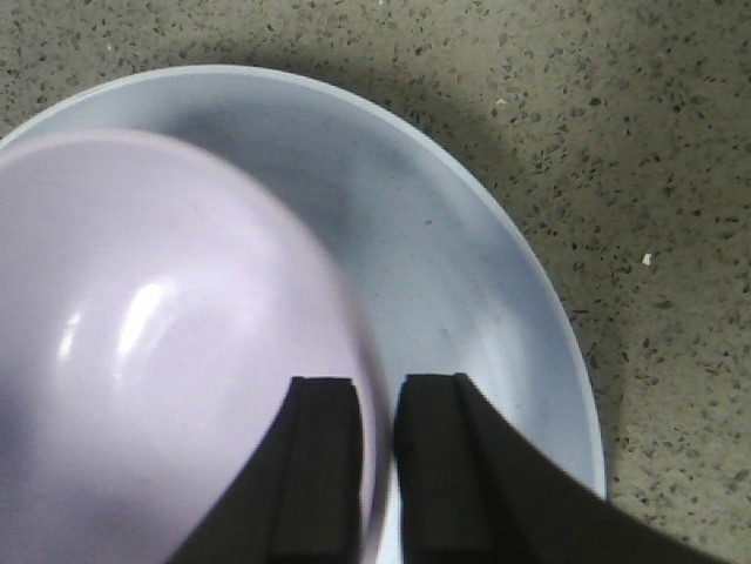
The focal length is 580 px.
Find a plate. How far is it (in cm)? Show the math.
Position in the image: (458, 296)
Edges: (118, 80), (590, 390)
Apparent size = sqrt((590 - 118)**2 + (390 - 80)**2) = 565 px
Real size ~ 15.7 cm
Distance = focal length * real size / apparent size = 580 * 15.7 / 565 = 16.1 cm
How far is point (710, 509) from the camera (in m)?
0.154
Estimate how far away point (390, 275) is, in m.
0.167
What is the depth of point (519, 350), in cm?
15.5
